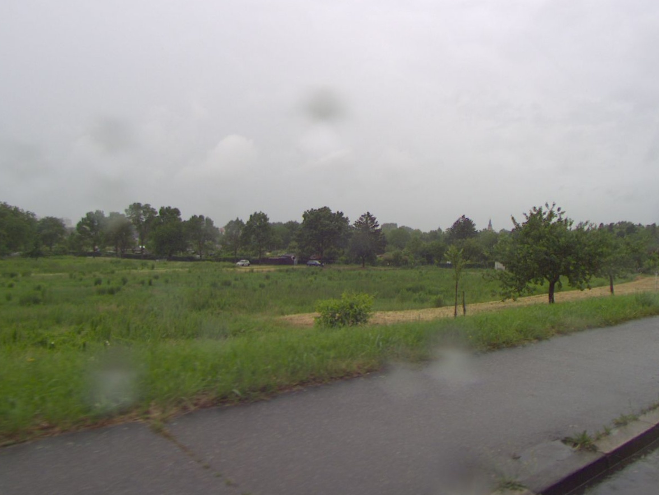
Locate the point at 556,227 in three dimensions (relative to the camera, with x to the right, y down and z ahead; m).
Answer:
(14.47, -1.20, 36.46)

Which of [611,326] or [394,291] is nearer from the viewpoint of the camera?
[611,326]

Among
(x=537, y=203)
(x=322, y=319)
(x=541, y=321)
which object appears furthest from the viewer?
(x=537, y=203)

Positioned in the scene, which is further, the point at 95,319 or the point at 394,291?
the point at 394,291

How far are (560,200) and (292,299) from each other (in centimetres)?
1825

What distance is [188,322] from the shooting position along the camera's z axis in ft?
88.8

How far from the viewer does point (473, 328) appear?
7593 mm

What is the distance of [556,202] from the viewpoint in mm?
35966

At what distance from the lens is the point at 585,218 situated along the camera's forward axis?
3541cm

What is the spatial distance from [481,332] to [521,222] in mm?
31561

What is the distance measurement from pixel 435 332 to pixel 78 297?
1459 inches

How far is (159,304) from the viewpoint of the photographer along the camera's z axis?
3440 centimetres

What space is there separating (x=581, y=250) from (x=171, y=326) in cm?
2472

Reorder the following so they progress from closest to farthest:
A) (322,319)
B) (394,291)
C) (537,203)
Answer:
(322,319) → (537,203) → (394,291)

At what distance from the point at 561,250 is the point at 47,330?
1141 inches

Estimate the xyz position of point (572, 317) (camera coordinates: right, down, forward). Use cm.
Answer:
(396, 110, 935)

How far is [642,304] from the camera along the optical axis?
11659mm

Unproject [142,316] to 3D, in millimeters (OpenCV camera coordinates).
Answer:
(-9170, 3229, 26715)

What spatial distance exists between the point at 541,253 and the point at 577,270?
2236 mm

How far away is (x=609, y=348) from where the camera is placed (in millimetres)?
7482

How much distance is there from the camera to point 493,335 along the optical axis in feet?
24.8

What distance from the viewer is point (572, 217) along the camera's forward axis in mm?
36669

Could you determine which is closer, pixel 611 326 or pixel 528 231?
pixel 611 326
